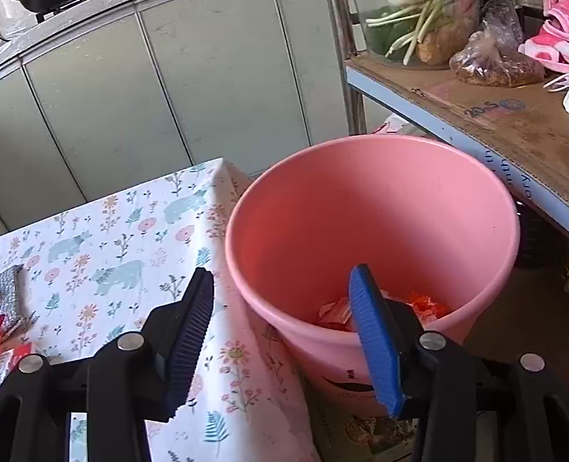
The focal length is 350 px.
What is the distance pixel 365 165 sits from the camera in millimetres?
344

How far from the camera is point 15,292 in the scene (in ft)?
1.02

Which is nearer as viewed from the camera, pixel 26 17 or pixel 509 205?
pixel 509 205

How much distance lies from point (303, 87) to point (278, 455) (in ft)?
3.45

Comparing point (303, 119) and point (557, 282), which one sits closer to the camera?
point (557, 282)

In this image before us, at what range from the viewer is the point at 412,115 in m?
0.43

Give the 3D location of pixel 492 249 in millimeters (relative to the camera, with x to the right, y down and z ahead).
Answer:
(169, 20, 253)

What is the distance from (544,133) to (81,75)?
1069 mm

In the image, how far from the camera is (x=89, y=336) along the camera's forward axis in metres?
0.27

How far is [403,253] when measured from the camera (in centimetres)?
39.2

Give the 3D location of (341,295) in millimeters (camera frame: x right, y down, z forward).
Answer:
(69, 80, 423)

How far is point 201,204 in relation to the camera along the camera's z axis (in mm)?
363

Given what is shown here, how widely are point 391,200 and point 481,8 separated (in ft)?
1.11

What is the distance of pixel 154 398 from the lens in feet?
0.22

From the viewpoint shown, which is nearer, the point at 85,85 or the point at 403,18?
the point at 403,18

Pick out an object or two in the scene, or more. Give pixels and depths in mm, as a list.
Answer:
- pink bucket (372,207): 370 mm
- silver scouring cloth (2,293): 315 mm
- metal shelf (538,150): 249 mm

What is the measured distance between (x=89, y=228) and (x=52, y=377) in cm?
37.0

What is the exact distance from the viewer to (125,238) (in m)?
0.36
